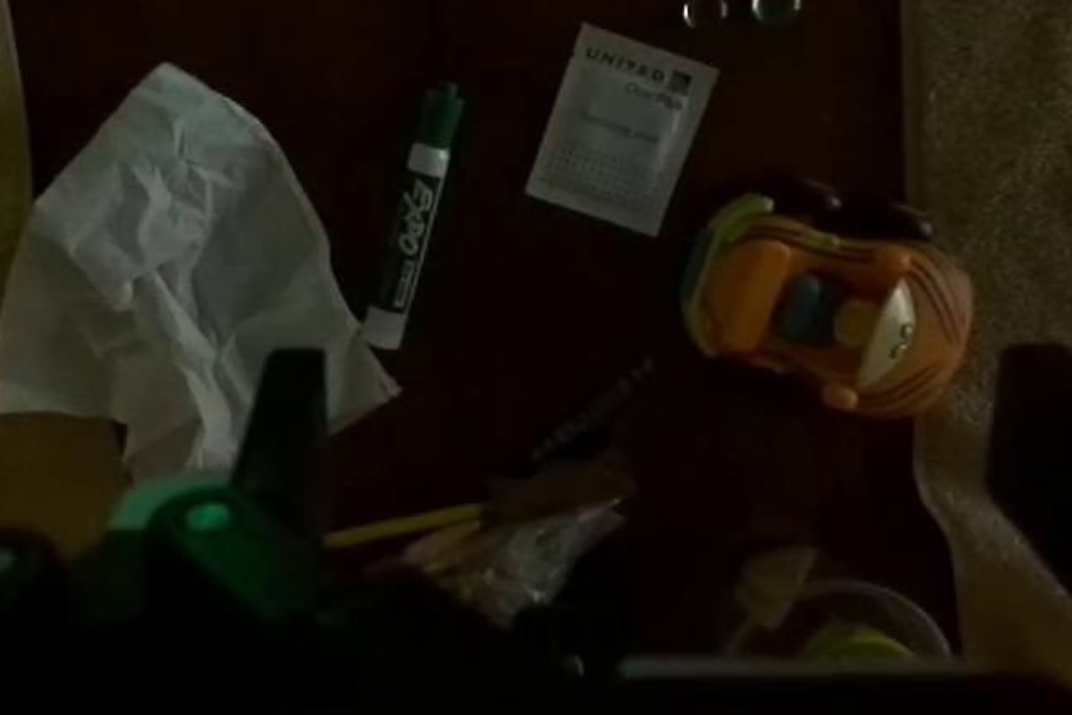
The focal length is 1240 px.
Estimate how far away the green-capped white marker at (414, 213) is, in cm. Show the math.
Real size ≈ 12.2 cm
Opposite edges: (378, 348), (450, 83)
Apparent size = √((450 − 378)² + (348 − 83)²) = 275 px
Depth = focal length × real size / apparent size = 1240 × 12.2 / 275 = 55.0 cm
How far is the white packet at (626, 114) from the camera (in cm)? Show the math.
Real size ≈ 7.9 cm
Opposite edges: (591, 216), (650, 47)
Apparent size = √((650 − 591)² + (216 − 47)²) = 179 px
Depth = focal length × real size / apparent size = 1240 × 7.9 / 179 = 54.7 cm
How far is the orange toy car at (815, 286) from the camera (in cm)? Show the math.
Real size ≈ 11.7 cm
Opposite edges: (700, 239), (964, 347)
Apparent size = √((964 − 700)² + (347 − 239)²) = 285 px
Depth = focal length × real size / apparent size = 1240 × 11.7 / 285 = 50.9 cm
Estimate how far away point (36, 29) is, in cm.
54.3
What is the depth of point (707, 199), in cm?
55.8
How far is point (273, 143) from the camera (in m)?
0.549
